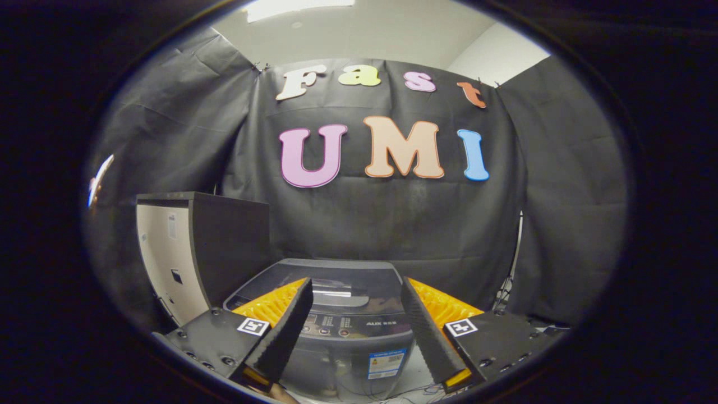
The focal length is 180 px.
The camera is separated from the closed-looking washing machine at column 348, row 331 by 0.241m.
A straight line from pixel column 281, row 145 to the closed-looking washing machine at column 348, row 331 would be 0.790m long.
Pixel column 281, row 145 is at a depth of 0.698m.
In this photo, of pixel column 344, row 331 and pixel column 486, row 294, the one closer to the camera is pixel column 344, row 331.
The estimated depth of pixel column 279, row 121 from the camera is 0.694m.
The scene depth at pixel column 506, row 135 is 0.702m.
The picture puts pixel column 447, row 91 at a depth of 0.706m.
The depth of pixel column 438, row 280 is 0.691m.
